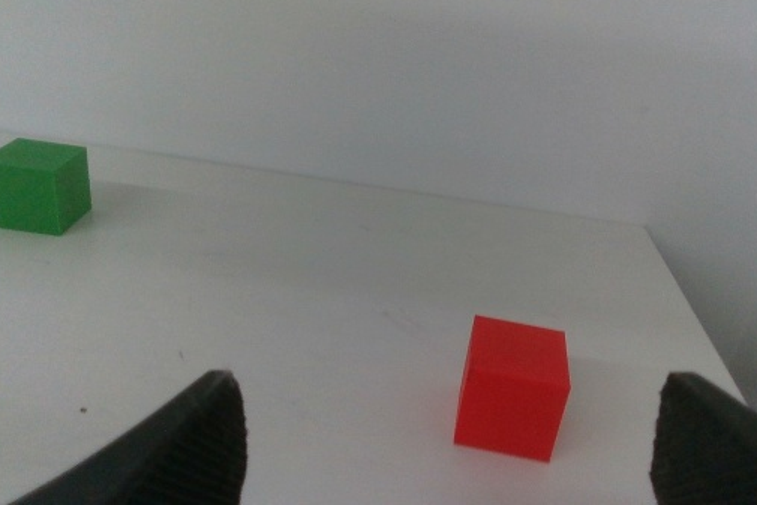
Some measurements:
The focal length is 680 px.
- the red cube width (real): 2.0 inches
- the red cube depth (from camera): 12.9 inches
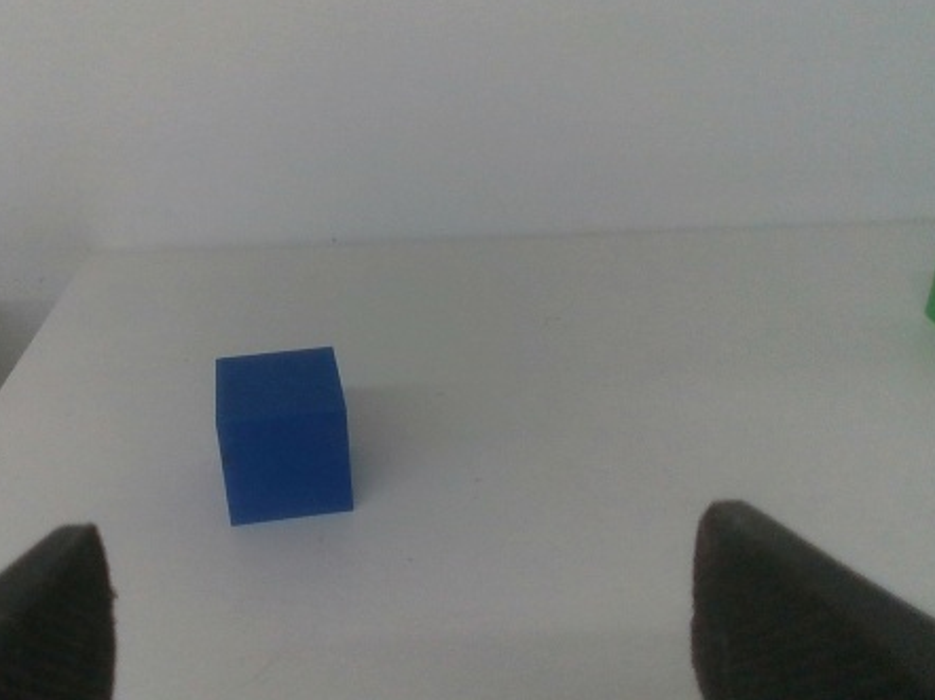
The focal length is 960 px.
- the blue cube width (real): 1.9 inches
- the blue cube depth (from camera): 14.2 inches
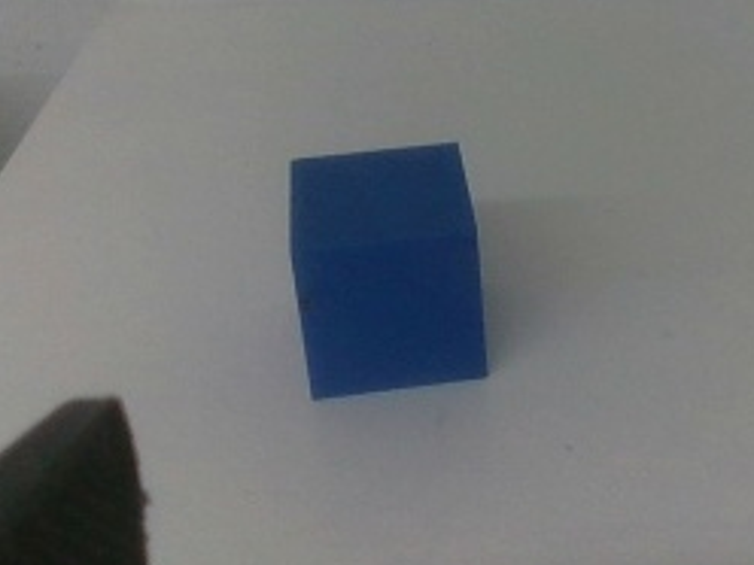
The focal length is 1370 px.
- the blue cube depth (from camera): 14.2 inches
